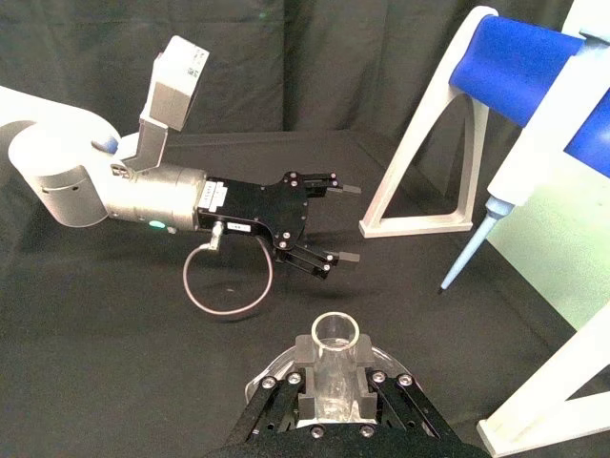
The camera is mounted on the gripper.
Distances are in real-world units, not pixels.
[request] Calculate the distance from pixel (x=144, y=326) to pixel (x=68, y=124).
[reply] 19.7 centimeters.
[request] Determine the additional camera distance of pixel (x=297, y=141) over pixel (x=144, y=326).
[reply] 36.8 centimeters.
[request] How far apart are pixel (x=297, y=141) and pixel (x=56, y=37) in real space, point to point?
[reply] 43.4 centimeters.
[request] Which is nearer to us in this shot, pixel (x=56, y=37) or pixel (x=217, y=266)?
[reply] Pixel (x=217, y=266).
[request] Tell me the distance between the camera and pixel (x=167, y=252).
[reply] 45.2 centimeters.
